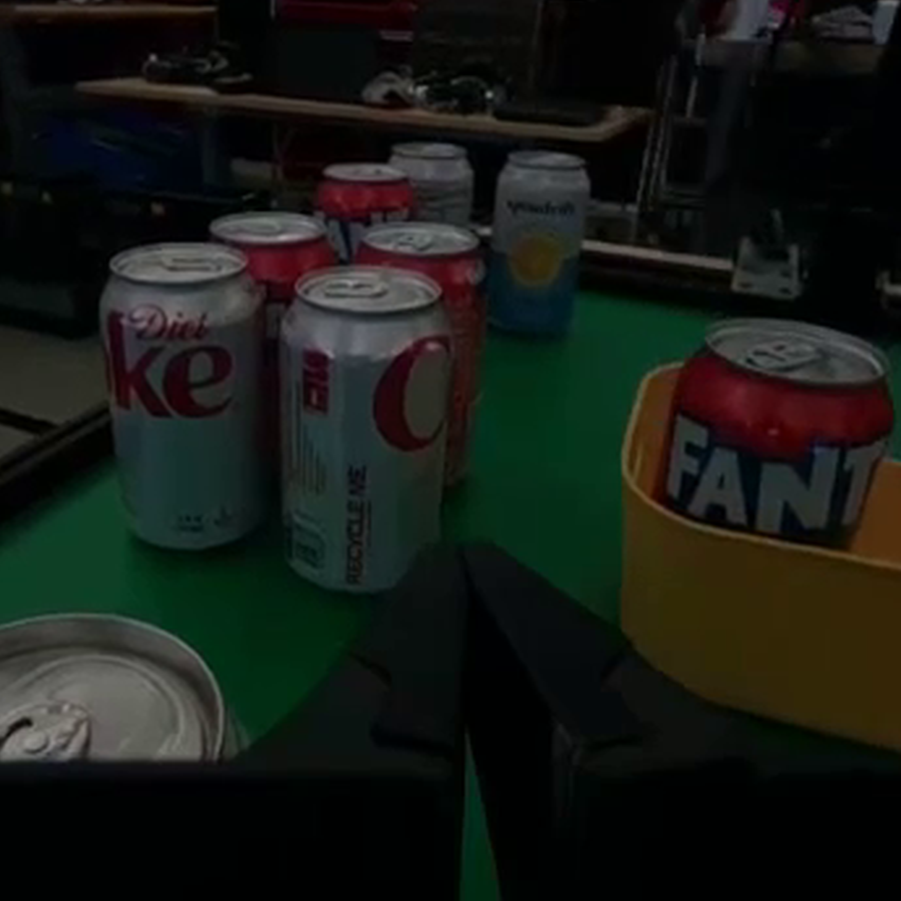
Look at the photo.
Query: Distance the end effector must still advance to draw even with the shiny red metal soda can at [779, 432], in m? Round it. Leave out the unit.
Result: 0.14
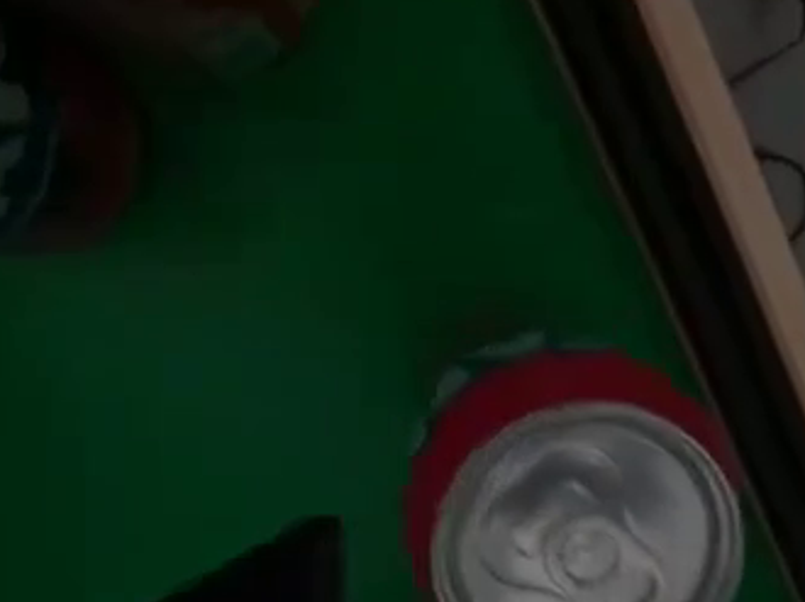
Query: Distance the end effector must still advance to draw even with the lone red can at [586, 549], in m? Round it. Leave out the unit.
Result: 0.03
